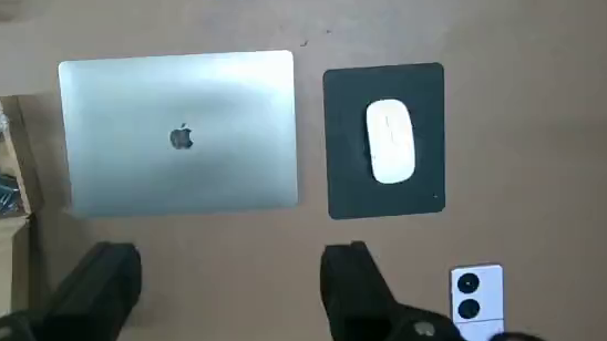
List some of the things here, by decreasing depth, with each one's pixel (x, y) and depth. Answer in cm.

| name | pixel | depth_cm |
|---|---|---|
| black mouse pad | [353, 192] | 59.0 |
| silver laptop | [203, 133] | 57.0 |
| white computer mouse | [389, 124] | 55.6 |

